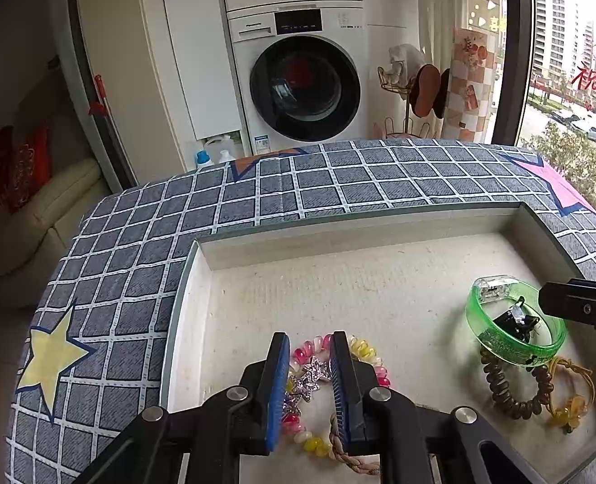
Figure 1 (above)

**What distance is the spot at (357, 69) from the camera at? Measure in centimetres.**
108.7

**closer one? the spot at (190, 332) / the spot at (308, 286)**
spot at (190, 332)

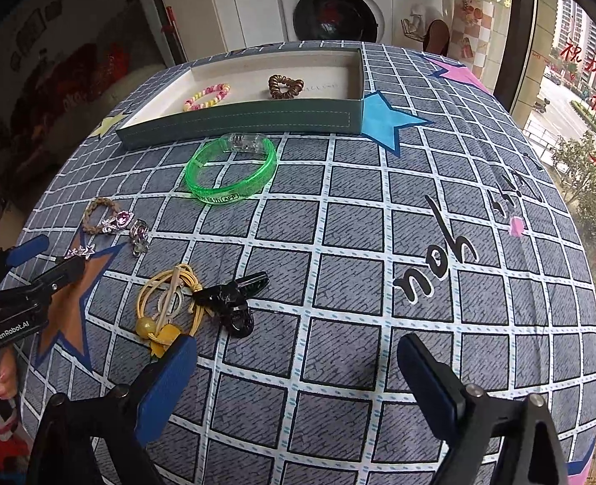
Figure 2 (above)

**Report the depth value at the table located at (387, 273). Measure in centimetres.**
13.9

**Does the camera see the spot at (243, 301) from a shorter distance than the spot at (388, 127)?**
Yes.

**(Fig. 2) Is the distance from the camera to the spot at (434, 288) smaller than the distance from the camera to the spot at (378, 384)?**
No.

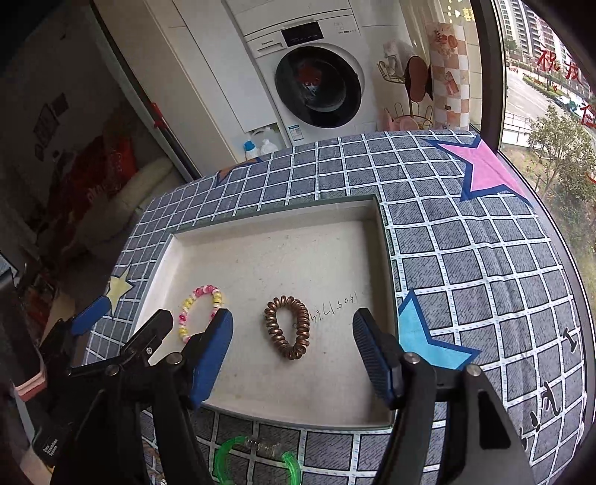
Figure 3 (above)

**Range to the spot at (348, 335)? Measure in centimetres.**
18.0

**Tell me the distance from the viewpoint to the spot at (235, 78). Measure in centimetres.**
100.4

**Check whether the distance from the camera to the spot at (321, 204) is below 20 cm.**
No.

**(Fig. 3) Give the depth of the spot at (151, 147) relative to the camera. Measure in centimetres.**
119.2

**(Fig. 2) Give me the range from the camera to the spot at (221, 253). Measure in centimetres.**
16.0

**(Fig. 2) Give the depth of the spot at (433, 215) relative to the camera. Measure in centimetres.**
15.7

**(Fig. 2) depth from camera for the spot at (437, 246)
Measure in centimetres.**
14.5

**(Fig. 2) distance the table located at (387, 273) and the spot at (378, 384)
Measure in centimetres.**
6.2

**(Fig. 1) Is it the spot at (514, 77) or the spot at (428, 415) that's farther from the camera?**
spot at (514, 77)

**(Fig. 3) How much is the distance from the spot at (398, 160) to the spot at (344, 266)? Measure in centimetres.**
19.7

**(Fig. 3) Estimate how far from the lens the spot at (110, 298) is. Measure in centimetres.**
34.4

